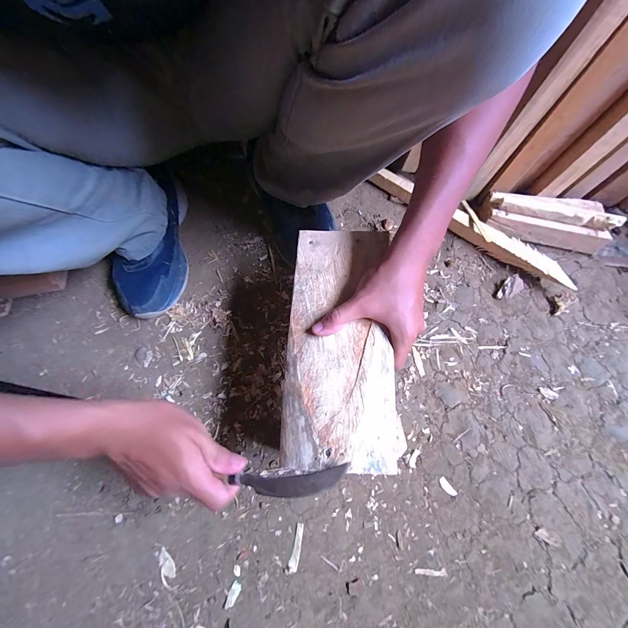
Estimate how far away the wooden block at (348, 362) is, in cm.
31.0
